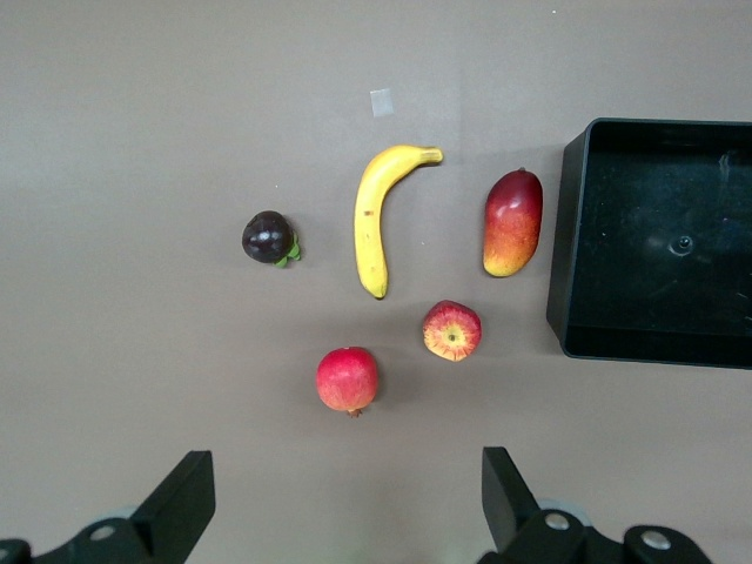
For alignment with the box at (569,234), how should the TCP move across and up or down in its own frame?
8.2 inches to the right; 3.5 inches up

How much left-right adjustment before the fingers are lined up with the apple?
3.6 inches to the right

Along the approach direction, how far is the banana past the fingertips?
14.8 inches

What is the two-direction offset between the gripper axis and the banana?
0.1 inches to the right; 4.3 inches up

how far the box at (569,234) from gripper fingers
15.6 inches

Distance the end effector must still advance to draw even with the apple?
13.9 inches

